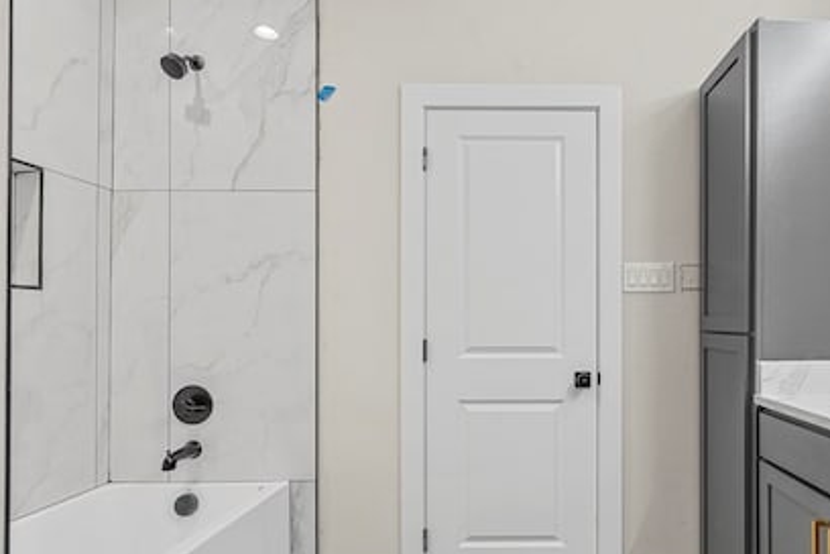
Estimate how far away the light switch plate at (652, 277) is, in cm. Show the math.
Edge pixels: (622, 277), (676, 277)
Physical size ≈ 21.6 cm
Size in the image = 676 - 622 = 54 px
Focal length ≈ 720 px
Depth = focal length * physical size / size in the image = 720 * 21.6 / 54 = 288.0 cm
